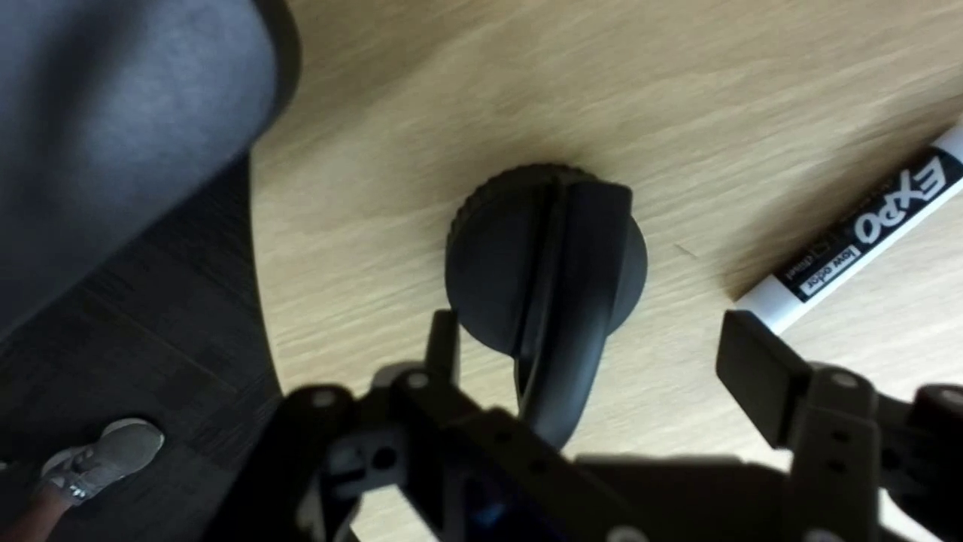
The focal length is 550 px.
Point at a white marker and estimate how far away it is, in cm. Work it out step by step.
Location: (918, 190)
Opposite edges: (848, 214), (879, 253)
Span in pixels = √((879 − 848)² + (253 − 214)²) = 50 px
Real span ≈ 1.7 cm
Depth = focal length × real span / span in pixels = 550 × 1.7 / 50 = 18.7 cm
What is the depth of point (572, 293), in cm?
14.0
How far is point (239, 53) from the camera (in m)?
0.094
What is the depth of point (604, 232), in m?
0.136
